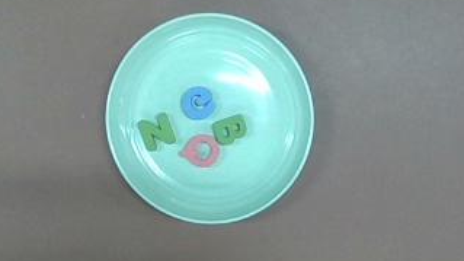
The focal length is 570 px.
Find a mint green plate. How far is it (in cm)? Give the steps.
Position in the image: (210, 117)
Opposite edges: (210, 13), (210, 222)
Span in the image = 222 - 13 = 209 px
Actual span ≈ 19.7 cm
Distance from the camera = focal length × actual span / span in the image = 570 × 19.7 / 209 = 53.7 cm
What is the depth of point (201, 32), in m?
0.53
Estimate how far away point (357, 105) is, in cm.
55.5
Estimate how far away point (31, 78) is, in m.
0.55
